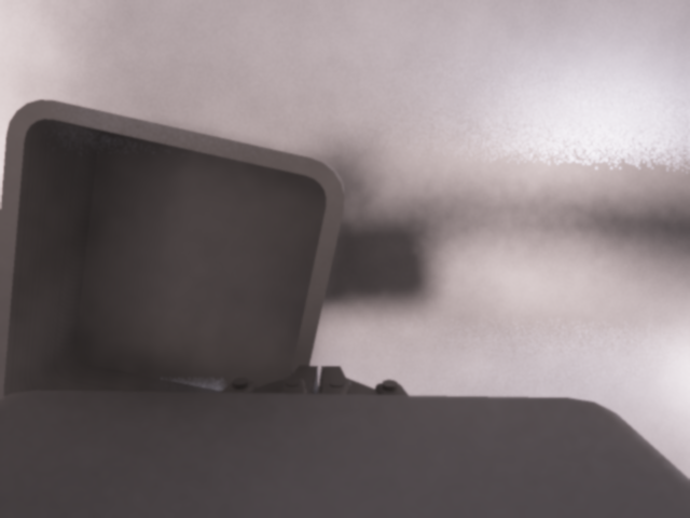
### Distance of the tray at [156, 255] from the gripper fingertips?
That's about 8.7 centimetres.

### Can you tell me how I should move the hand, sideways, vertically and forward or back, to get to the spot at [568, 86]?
About 9.4 centimetres right, 9.9 centimetres up and 4.7 centimetres forward.

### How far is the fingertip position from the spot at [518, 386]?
About 9.9 centimetres.

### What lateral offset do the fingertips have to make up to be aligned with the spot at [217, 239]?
Roughly 4.4 centimetres left for the spot at [217, 239].

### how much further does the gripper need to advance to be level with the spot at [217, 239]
4.2 centimetres forward.

